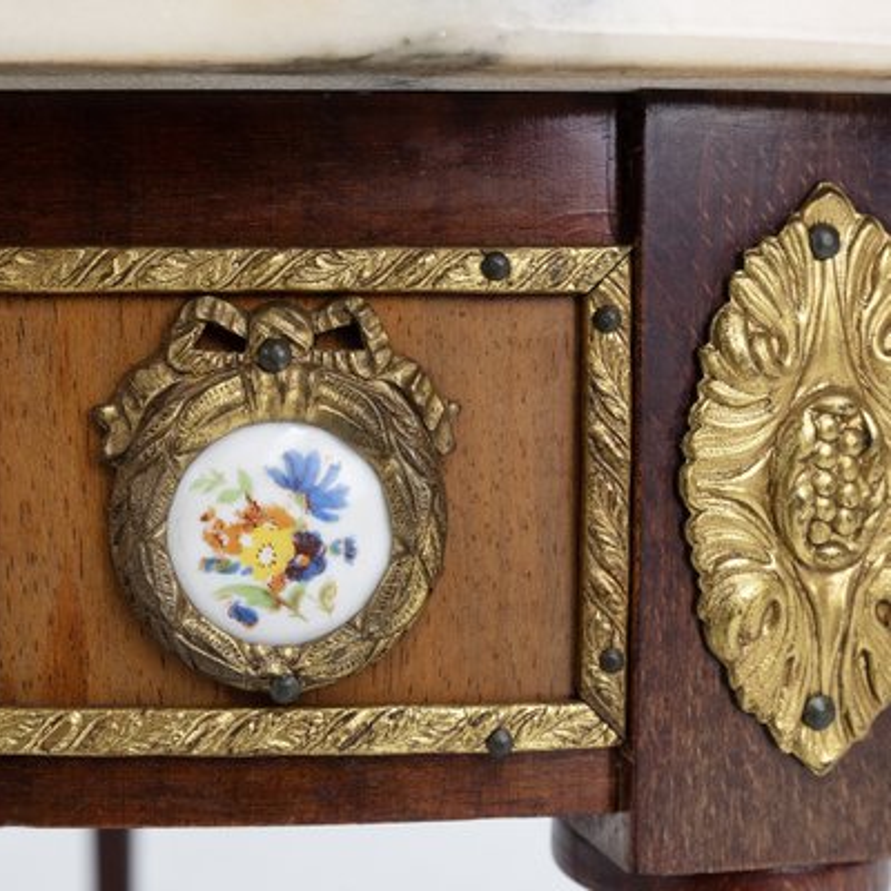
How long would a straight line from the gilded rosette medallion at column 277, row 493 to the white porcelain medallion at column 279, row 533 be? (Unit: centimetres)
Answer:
~0.8 centimeters
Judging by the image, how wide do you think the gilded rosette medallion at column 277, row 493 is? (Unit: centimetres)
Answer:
~6.2 centimeters
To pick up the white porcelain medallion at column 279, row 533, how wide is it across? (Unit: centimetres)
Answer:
~4.2 centimeters
